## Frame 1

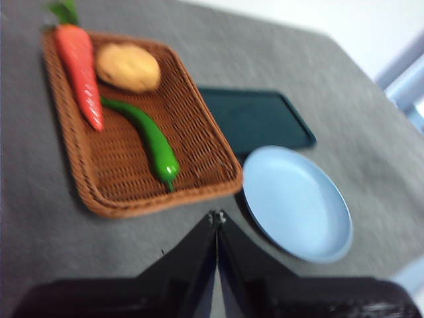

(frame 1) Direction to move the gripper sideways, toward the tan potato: left.
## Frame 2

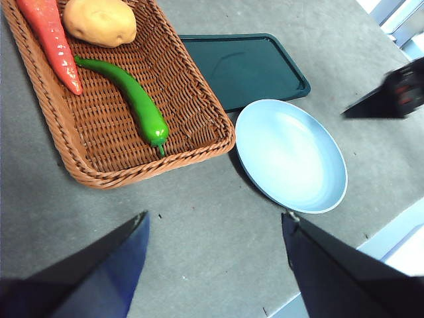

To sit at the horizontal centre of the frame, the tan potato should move right.
